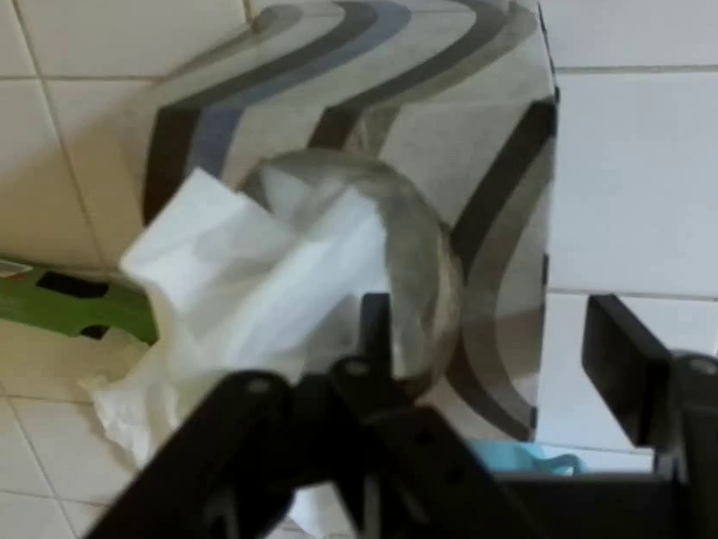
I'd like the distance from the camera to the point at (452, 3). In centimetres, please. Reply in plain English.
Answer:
Along the camera's viewing axis, the point at (452, 3) is 24.3 centimeters out.
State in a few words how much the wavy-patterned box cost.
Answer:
Can't tell from the photo
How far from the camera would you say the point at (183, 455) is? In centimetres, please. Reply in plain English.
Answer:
The estimated depth of the point at (183, 455) from the camera is 10.0 centimeters.
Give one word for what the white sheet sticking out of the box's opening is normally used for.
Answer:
Wiping
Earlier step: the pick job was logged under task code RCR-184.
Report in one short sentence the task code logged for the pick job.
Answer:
The task code logged was RCR-184.
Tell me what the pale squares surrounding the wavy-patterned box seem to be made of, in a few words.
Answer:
Glazed ceramic tile
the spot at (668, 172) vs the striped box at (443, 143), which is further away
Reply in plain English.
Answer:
Of the spot at (668, 172) and the striped box at (443, 143), the more distant from the viewpoint is the spot at (668, 172).
